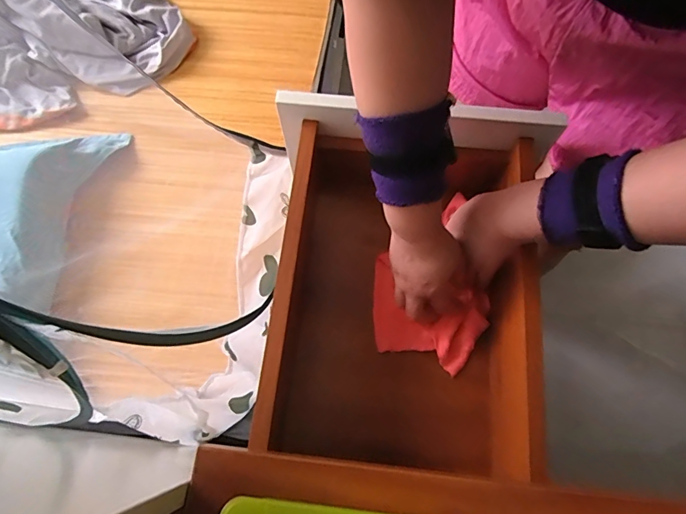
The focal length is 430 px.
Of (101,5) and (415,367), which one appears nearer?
(415,367)

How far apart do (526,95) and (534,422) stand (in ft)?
1.31

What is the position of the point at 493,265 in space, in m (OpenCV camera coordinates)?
(0.169, 0.009, 0.483)

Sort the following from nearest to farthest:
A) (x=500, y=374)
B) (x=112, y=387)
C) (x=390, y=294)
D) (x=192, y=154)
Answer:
(x=112, y=387) → (x=500, y=374) → (x=390, y=294) → (x=192, y=154)

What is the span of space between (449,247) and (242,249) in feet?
0.92

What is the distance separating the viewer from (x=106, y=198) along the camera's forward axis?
757mm

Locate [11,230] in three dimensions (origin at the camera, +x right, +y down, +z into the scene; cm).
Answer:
(-49.9, -4.0, 65.1)

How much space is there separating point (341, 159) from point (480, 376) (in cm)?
36.3

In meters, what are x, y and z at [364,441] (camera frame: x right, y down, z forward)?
(0.029, 0.244, 0.570)

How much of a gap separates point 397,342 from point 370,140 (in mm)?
270

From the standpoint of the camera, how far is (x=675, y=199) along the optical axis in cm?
29.5

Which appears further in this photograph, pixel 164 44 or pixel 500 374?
pixel 164 44

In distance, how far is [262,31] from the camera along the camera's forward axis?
90.4cm

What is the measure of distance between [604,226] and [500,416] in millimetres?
249

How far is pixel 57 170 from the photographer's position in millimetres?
710

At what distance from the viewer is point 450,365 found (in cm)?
53.2

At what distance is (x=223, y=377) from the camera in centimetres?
52.6

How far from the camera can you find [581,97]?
51.1 cm

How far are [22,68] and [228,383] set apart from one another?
0.75m

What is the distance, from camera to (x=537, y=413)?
408 millimetres

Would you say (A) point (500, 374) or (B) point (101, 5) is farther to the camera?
(B) point (101, 5)

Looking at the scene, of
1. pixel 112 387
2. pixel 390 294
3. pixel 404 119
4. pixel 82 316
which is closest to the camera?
pixel 404 119

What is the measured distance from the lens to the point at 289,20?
0.91m
